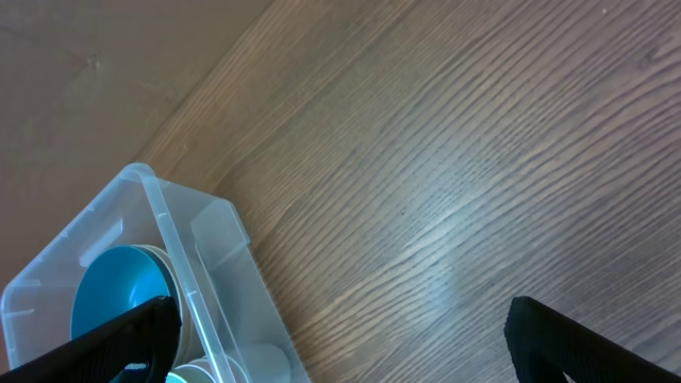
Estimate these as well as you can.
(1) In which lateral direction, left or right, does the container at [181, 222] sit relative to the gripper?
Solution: left
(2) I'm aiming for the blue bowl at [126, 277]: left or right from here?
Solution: left
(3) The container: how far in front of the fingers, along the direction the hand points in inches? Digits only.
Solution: 9.0
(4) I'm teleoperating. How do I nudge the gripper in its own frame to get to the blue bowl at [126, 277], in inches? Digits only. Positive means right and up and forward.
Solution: -10.6, -8.2, 10.8
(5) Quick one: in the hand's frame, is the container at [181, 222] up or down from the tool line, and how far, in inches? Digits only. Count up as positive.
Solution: -4.0
